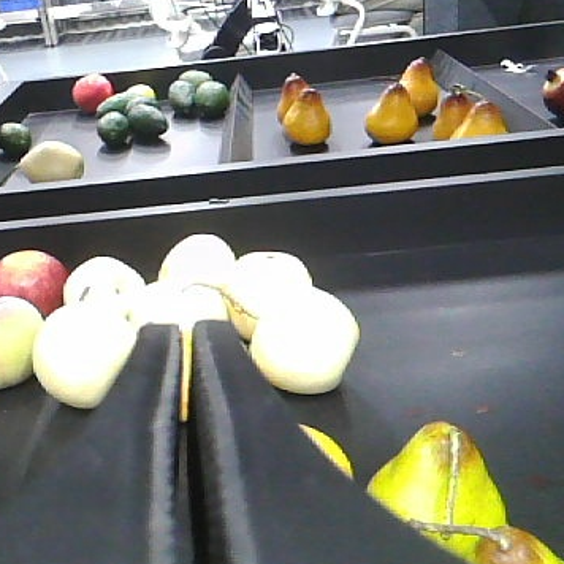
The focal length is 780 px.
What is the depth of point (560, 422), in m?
0.547
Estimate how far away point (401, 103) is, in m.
1.151
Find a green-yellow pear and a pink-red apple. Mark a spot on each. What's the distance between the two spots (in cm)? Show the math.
Green-yellow pear: at (439, 483), depth: about 40.8 cm
Pink-red apple: at (94, 87), depth: about 154.5 cm
Offset across the image: about 46.0 cm
Depth offset = 154.5 - 40.8 = 113.7 cm
Straight-line distance = sqrt(offset across the image^2 + depth offset^2) = sqrt(46.0^2 + 113.7^2) = 122.7 cm
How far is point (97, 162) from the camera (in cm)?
125.5
